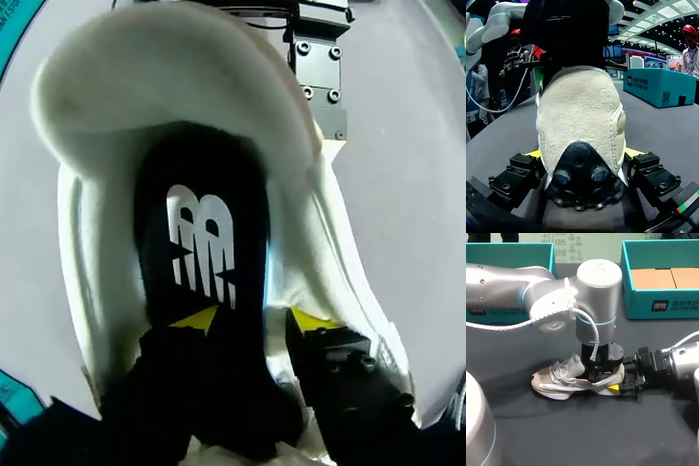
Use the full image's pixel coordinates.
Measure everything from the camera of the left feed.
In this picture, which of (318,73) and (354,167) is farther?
(354,167)

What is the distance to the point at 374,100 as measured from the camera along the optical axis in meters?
0.133

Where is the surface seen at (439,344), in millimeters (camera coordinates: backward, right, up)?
(-155, 225, -133)

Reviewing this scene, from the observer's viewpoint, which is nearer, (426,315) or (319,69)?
(319,69)

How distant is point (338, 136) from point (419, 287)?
0.165 m

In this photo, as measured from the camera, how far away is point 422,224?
0.142 meters

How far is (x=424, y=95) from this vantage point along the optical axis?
0.433 feet

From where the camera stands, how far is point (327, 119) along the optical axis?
0.243ft

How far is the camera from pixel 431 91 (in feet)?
0.432

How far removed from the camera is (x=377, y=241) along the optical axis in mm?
142

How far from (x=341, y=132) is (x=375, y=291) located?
0.128 m

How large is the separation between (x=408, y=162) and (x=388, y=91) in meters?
0.066

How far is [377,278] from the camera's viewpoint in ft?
0.473

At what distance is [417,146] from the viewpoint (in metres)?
0.137

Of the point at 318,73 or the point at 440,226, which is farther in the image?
the point at 440,226

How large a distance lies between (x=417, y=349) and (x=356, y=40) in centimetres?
30.8

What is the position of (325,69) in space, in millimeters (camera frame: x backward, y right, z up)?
(-68, 35, 65)

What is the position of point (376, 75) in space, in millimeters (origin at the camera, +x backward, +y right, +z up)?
(-130, 117, 135)

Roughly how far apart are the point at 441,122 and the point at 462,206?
0.091 meters

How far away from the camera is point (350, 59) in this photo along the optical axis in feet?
0.423

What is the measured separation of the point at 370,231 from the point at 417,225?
2.10 inches
